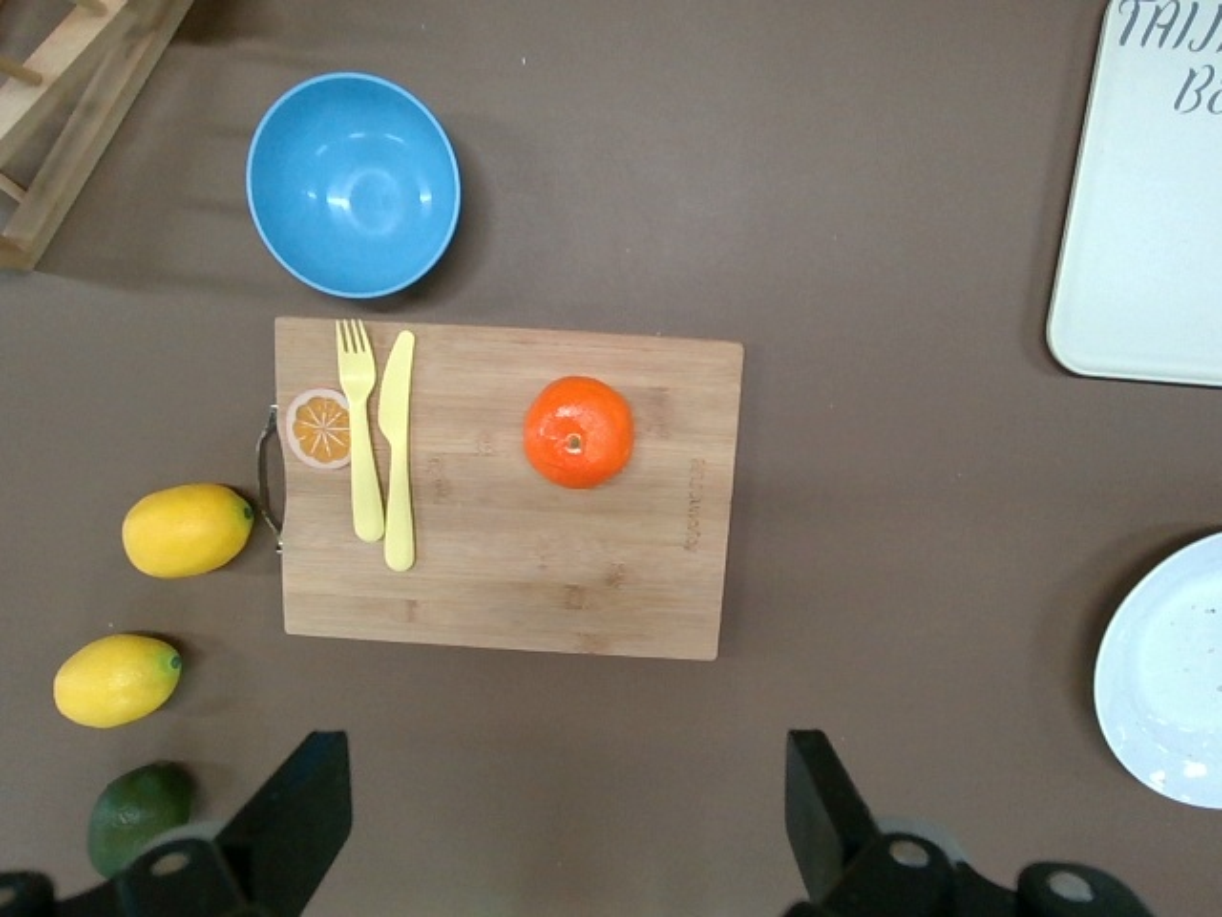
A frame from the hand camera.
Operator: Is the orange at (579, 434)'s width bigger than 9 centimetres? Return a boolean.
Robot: False
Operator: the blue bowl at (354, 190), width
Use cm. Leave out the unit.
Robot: 13.4
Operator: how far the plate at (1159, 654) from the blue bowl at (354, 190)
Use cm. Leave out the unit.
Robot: 68.4
